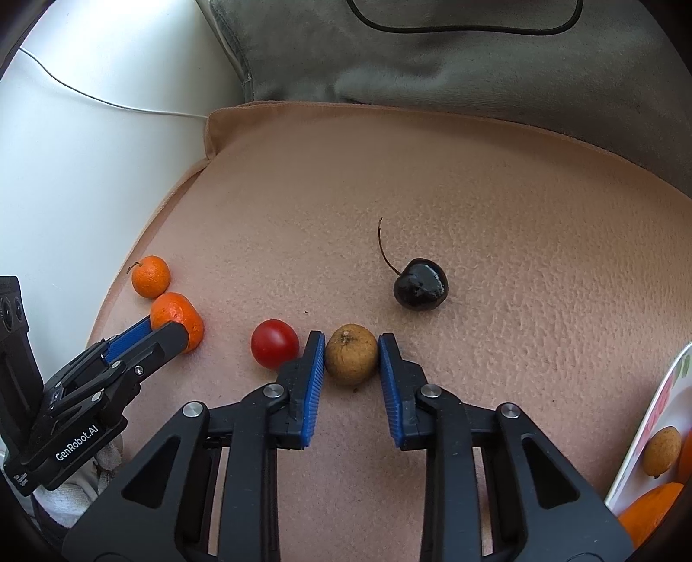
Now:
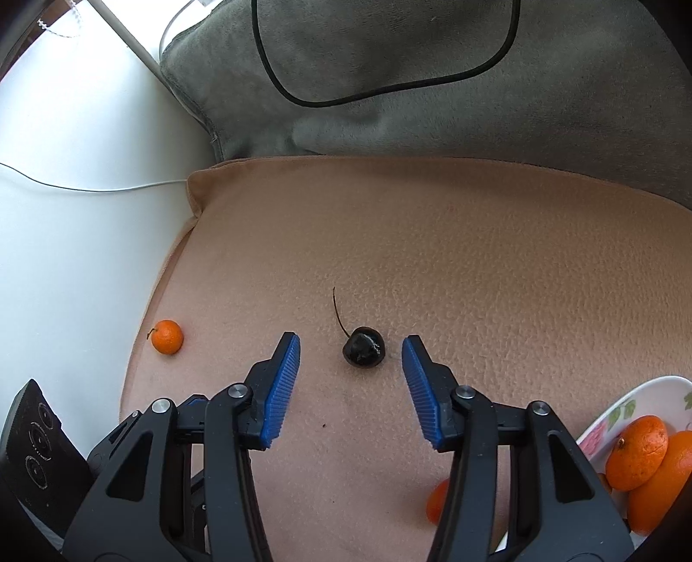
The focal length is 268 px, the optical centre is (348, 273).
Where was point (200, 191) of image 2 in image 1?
[218, 132]
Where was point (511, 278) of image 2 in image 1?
[568, 232]
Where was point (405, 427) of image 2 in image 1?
[467, 391]
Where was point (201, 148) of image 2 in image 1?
[229, 91]
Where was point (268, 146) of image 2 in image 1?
[305, 94]
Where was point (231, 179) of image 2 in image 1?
[257, 121]
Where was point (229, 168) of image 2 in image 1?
[259, 109]
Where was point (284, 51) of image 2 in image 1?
out of view
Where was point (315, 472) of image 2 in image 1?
[336, 457]
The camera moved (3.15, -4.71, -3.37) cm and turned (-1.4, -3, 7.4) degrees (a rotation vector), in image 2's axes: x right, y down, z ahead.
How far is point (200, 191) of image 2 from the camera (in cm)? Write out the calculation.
Match in image 1: (218, 132)
Lens distortion: too large to triangulate
Depth ≈ 29.5 cm
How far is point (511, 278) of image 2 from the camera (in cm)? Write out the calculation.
Match in image 1: (568, 232)
Lens distortion: too large to triangulate
Depth ≈ 14.3 cm
